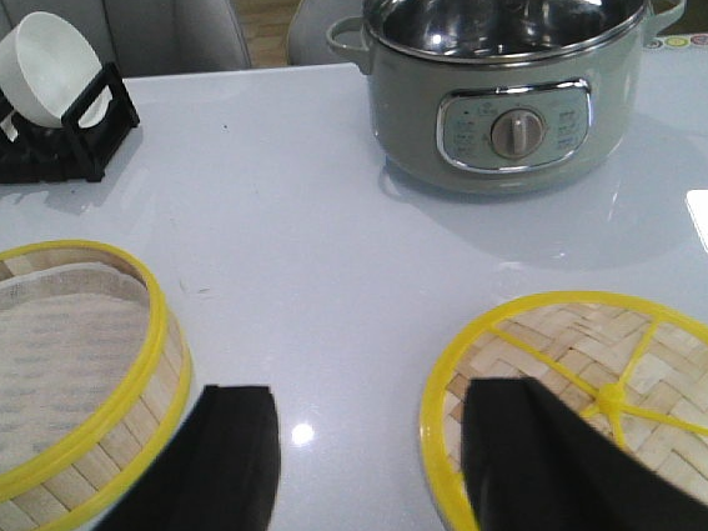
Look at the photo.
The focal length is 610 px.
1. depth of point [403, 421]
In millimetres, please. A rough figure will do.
416
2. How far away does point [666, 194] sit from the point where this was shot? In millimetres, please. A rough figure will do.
543
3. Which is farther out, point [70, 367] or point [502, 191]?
point [502, 191]
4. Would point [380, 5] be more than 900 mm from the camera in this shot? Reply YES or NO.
NO
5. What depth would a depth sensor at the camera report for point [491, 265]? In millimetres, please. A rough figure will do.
508
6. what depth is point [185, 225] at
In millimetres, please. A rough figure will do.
598
